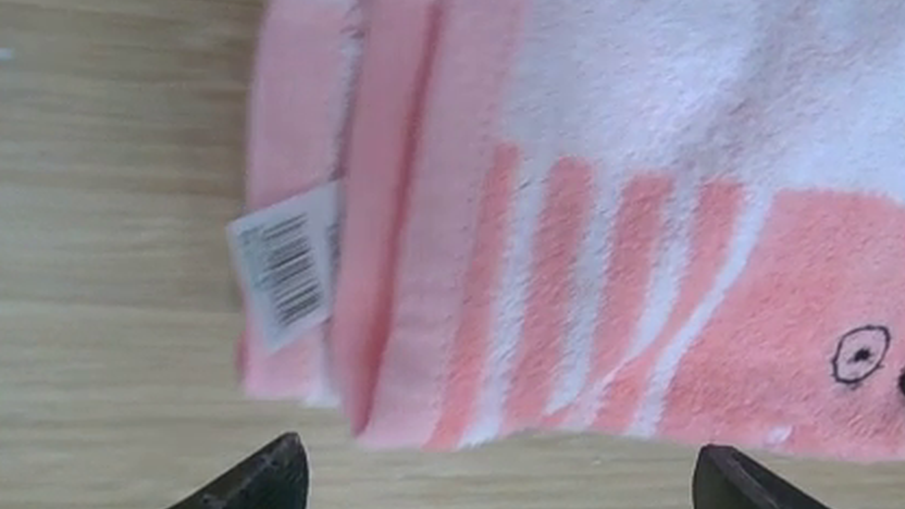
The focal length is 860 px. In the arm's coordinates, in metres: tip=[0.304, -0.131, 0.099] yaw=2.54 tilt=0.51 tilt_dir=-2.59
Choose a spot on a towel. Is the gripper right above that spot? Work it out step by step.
Towel: at (725, 172)
Where the gripper would land: (450, 324)
Offset right in the picture ≈ 0.069 m
Offset up in the picture ≈ 0.033 m
Picture right, in the arm's axes = (cos(yaw), sin(yaw)) = (cos(2.54), sin(2.54)) = (-0.824, 0.566)
Picture up, in the arm's axes = (-sin(yaw), cos(yaw)) = (-0.566, -0.824)
Move = offset right · picture right + offset up · picture up = 0.069 · (-0.824, 0.566) + 0.033 · (-0.566, -0.824) = (-0.076, 0.012) m
Target = tip + move = (0.304, -0.131) + (-0.076, 0.012) = (0.228, -0.119) m
Length of the move = √((-0.076)² + 0.012²) = 0.077 m
Lined up (within 0.02 m)? 0.077 ≥ 0.02, so no
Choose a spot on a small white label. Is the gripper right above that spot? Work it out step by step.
Small white label: at (286, 240)
Where the gripper would land: (450, 324)
Offset right in the picture ≈ -0.036 m
Offset up in the picture ≈ 0.019 m
Picture right, in the arm's axes = (cos(yaw), sin(yaw)) = (cos(2.54), sin(2.54)) = (-0.824, 0.566)
Picture up, in the arm's axes = (-sin(yaw), cos(yaw)) = (-0.566, -0.824)
Move = offset right · picture right + offset up · picture up = -0.036 · (-0.824, 0.566) + 0.019 · (-0.566, -0.824) = (0.019, -0.036) m
Target = tip + move = (0.304, -0.131) + (0.019, -0.036) = (0.323, -0.167) m
Length of the move = √(0.019² + (-0.036)²) = 0.041 m
Lined up (within 0.02 m)? 0.041 ≥ 0.02, so no
